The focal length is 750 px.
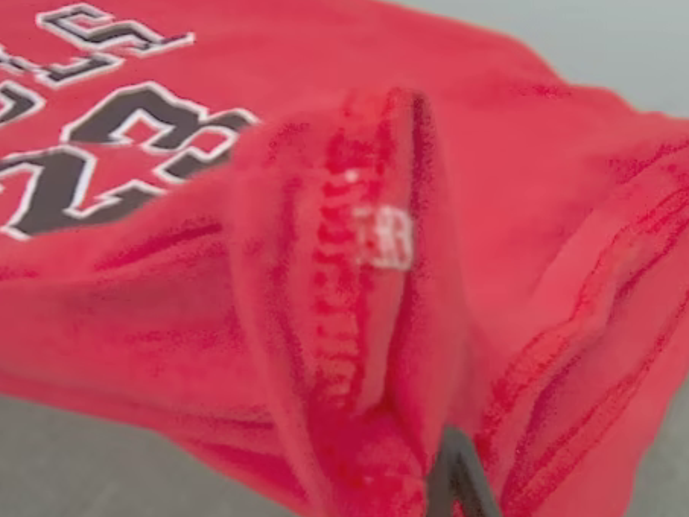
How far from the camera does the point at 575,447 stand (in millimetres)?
190

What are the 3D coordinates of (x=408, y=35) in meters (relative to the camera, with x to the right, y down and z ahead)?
(0.026, -0.091, 0.314)

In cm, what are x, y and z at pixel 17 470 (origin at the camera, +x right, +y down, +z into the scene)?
(-8.6, 5.6, 20.2)

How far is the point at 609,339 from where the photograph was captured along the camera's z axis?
208 millimetres

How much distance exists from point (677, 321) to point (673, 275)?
1.6 centimetres

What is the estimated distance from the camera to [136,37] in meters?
0.308

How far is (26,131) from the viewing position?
0.880ft

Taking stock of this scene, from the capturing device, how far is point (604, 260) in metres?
0.216

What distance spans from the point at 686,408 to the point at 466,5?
0.374 m

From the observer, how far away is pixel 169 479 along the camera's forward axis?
198 mm

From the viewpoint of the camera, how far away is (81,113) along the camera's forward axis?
27.3 centimetres

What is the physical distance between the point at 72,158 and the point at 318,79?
9.0 cm

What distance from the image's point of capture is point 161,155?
0.830 feet

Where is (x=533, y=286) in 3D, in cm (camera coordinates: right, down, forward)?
(5.4, 0.8, 21.2)

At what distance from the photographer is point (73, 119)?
10.65 inches
